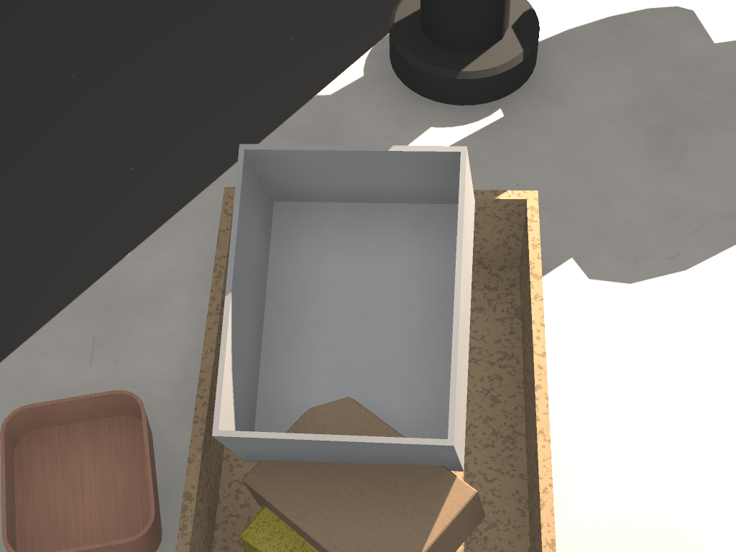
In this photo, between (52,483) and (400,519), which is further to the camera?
(52,483)

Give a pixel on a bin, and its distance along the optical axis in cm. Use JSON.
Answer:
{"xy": [348, 301], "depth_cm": 80.2}

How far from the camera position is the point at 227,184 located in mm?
976

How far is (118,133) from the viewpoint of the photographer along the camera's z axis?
2.22m

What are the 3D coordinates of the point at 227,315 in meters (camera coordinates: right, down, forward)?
(-0.074, 0.021, 0.719)

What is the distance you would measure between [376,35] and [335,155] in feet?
5.39

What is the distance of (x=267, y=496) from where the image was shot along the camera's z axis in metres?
0.76

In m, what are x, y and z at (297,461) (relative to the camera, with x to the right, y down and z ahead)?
(-0.040, 0.104, 0.768)

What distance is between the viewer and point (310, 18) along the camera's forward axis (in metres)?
2.38

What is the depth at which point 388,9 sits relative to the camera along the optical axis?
239.0 cm

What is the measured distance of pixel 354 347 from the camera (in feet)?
2.60

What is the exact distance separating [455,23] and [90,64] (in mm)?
1456

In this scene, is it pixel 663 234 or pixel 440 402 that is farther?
pixel 663 234

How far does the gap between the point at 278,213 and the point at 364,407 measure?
0.13 meters

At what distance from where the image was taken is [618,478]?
32.41 inches

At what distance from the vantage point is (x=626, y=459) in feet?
2.73

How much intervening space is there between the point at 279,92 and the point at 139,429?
4.850 ft

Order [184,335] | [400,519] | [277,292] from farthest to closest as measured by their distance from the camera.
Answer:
[184,335], [277,292], [400,519]
